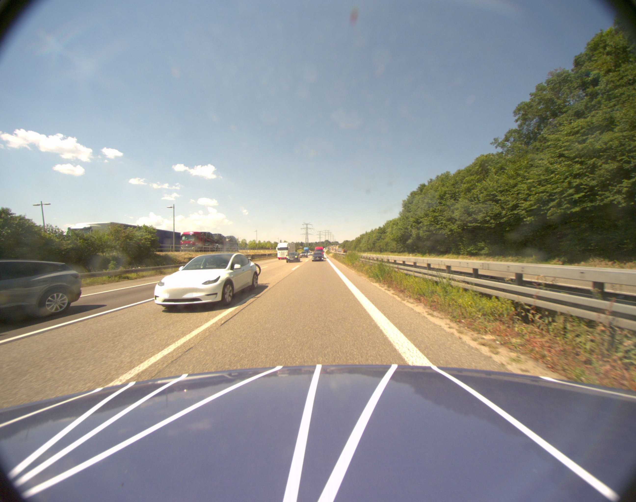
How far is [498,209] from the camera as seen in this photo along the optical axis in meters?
30.2

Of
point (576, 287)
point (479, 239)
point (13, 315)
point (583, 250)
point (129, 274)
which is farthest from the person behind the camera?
point (479, 239)

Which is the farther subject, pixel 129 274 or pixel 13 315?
pixel 129 274

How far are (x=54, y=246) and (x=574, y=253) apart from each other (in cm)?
4446

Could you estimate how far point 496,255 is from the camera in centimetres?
3307

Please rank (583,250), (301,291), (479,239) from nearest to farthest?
1. (301,291)
2. (583,250)
3. (479,239)

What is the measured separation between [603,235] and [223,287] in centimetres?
3277

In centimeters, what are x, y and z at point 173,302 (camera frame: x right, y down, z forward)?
(-390, 130, 597)

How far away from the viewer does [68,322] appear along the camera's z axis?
19.6 ft

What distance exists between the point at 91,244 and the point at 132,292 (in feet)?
34.5

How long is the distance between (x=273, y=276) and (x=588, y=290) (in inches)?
568

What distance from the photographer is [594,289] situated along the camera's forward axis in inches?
130

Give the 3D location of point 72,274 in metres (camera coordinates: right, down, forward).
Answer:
(-7.61, 0.65, 6.88)

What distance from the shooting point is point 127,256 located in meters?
20.4

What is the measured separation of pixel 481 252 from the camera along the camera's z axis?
35.8 meters

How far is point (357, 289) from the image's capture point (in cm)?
951

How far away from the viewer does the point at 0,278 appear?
5.35m

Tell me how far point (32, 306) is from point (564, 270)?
32.5 meters

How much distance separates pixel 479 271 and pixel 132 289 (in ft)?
51.4

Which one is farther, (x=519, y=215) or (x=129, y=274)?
(x=519, y=215)

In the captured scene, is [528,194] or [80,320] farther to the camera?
[528,194]

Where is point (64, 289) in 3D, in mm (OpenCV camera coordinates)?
(-7391, 1056, 6487)

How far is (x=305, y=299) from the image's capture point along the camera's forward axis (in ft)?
25.7
